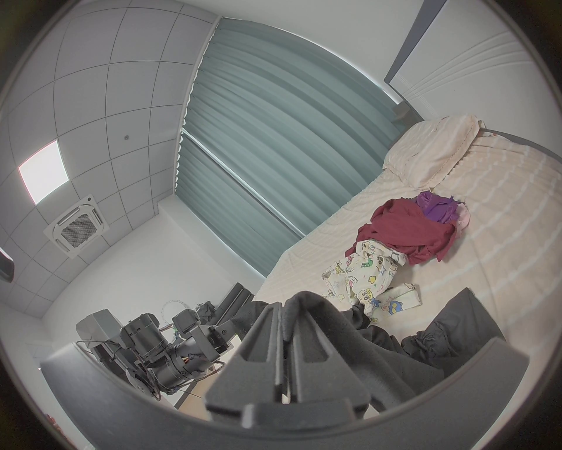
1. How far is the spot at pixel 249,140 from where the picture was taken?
1.65 meters
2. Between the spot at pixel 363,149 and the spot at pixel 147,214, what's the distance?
3.93 meters
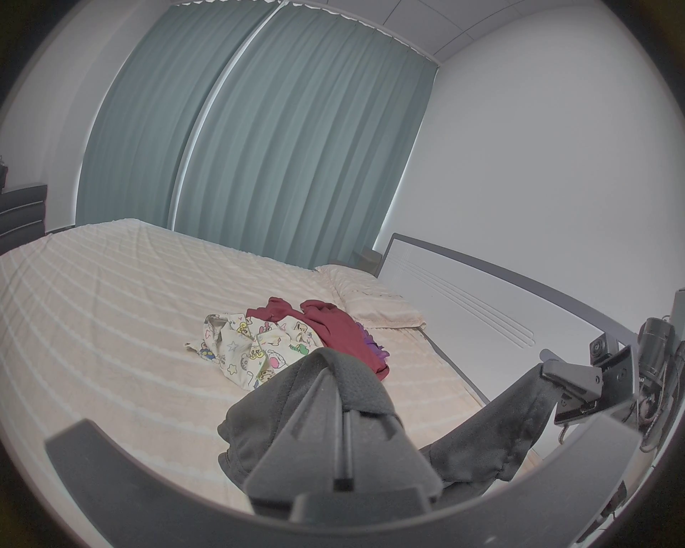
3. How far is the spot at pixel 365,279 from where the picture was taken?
1.22 meters
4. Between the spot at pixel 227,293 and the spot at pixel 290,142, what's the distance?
1.28 meters
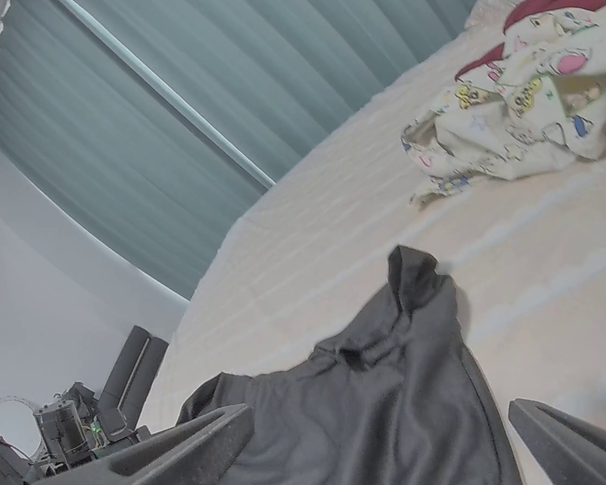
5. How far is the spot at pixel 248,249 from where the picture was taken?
0.93 meters
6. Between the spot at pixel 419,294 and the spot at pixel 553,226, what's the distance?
0.13 meters
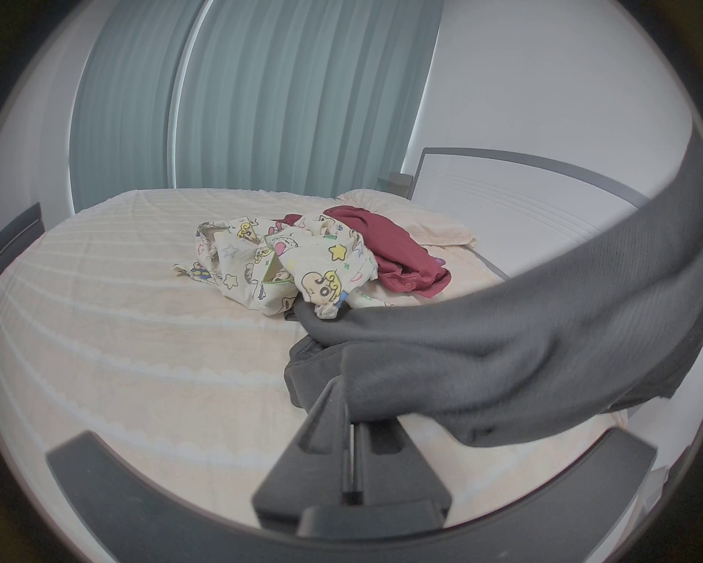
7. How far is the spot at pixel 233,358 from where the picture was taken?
0.18 meters
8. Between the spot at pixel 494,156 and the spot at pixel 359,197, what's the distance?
0.67 meters
